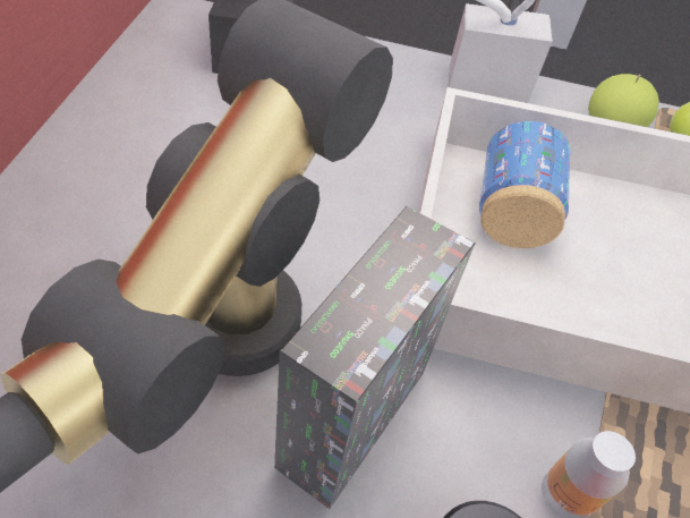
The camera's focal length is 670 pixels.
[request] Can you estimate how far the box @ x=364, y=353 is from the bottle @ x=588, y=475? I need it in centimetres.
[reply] 21.9
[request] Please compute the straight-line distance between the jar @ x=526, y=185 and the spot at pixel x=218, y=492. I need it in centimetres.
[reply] 40.7
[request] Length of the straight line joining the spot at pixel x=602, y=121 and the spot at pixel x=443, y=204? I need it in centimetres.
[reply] 19.6
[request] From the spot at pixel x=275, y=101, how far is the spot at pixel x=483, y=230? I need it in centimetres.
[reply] 35.3
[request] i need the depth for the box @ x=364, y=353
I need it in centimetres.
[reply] 41.1
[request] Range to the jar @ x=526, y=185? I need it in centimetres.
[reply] 67.0
